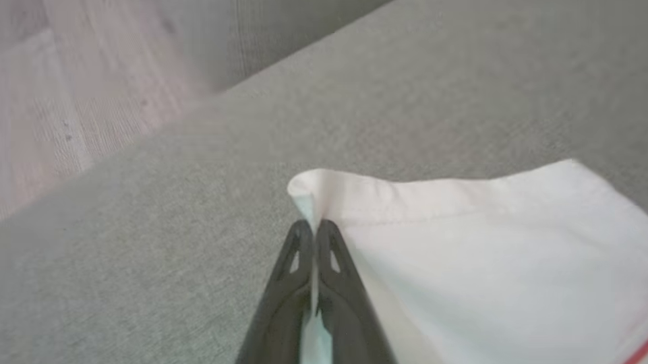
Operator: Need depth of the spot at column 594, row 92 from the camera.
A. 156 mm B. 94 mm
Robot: A
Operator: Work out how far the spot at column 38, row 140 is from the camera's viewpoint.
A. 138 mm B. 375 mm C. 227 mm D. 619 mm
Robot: D
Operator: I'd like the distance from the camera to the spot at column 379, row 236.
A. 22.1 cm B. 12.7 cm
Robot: B
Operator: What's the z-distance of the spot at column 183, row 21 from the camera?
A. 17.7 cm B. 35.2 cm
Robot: B
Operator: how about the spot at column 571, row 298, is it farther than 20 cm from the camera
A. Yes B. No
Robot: B
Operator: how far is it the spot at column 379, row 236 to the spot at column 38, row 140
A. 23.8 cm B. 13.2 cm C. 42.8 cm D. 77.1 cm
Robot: D
